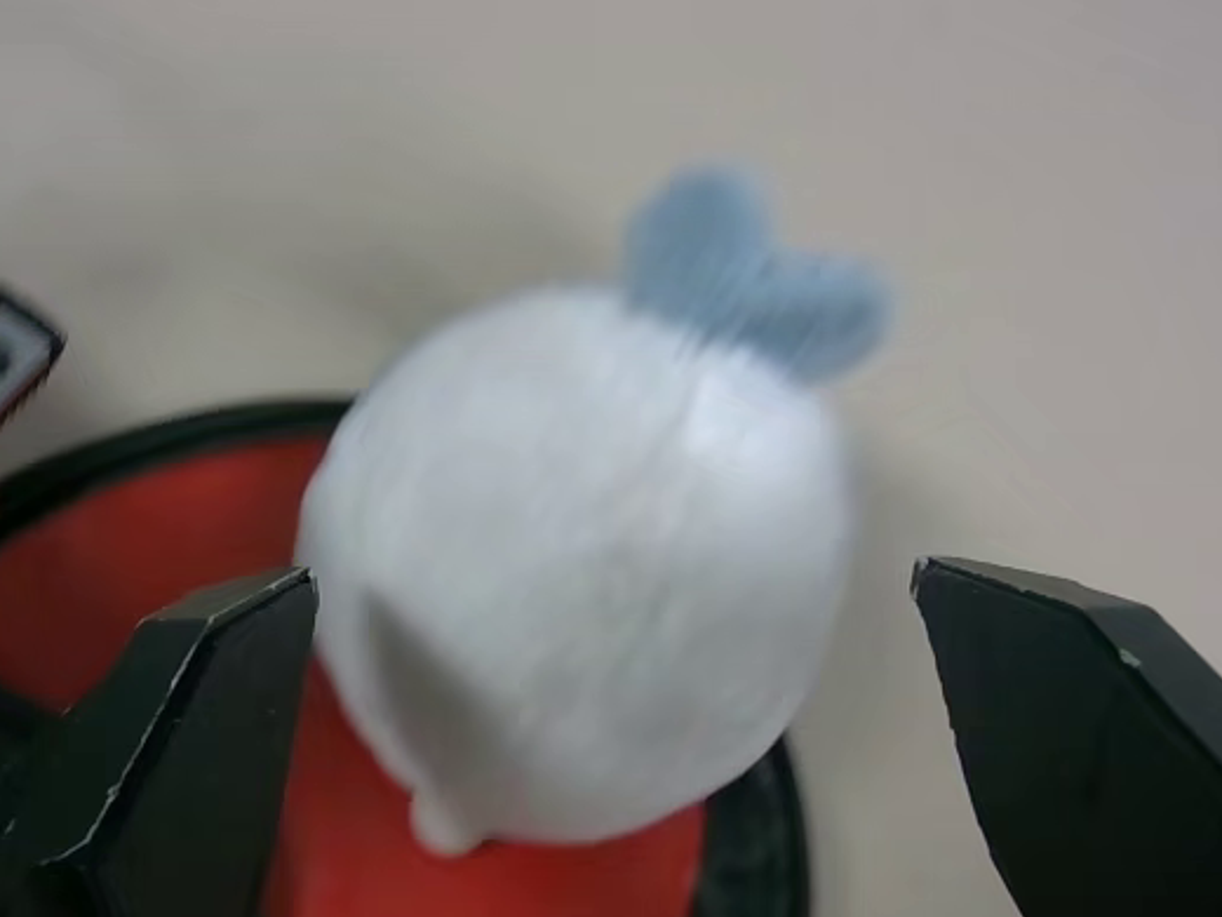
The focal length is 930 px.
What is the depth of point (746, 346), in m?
0.107
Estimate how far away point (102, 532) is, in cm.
17.4
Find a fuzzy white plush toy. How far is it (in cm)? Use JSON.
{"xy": [579, 513], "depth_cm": 10.0}
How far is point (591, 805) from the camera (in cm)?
11.6
